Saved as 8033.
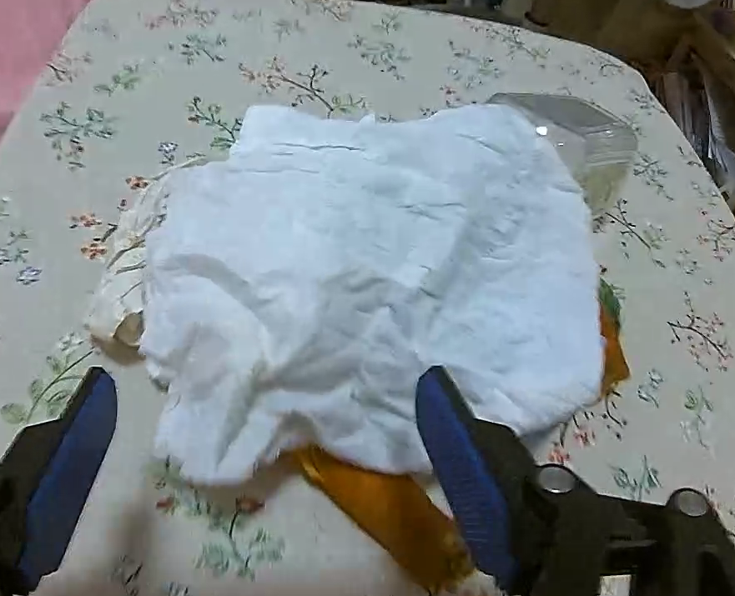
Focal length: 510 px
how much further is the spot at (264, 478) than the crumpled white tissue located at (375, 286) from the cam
About 0.9 inches.
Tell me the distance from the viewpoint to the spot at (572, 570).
About 2.5 inches.
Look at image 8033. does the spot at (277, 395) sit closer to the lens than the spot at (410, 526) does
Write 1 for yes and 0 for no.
1
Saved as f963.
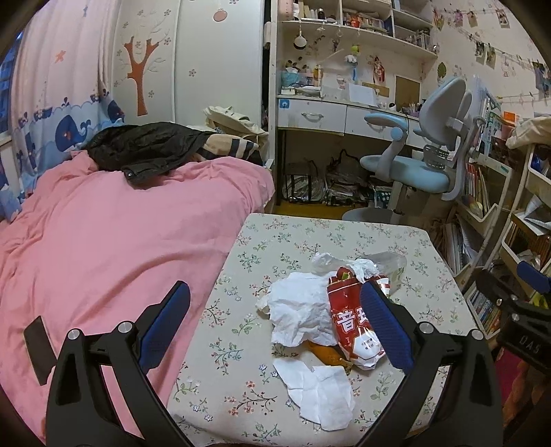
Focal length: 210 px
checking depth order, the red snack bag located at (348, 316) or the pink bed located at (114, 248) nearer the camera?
The red snack bag.
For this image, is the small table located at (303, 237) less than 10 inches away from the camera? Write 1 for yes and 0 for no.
0
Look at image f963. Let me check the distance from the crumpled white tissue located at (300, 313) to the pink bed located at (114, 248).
About 12.9 inches.
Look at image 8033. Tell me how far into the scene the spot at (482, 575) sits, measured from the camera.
About 6.4 inches.
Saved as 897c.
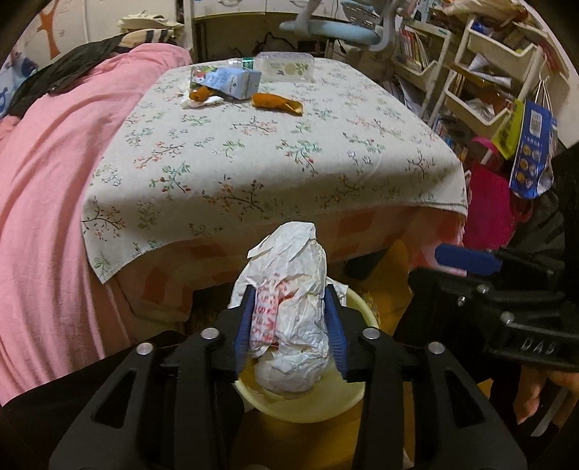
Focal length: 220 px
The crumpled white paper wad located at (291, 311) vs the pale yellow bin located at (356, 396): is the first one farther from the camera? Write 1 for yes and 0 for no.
0
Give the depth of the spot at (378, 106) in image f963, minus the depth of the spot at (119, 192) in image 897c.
48.6 inches.
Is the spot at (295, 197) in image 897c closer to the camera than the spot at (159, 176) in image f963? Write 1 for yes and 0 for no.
1
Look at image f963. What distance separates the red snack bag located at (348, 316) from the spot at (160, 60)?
About 63.5 inches.
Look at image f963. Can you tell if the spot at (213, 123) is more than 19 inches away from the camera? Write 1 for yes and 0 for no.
1
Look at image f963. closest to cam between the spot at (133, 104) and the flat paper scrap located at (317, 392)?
The flat paper scrap located at (317, 392).
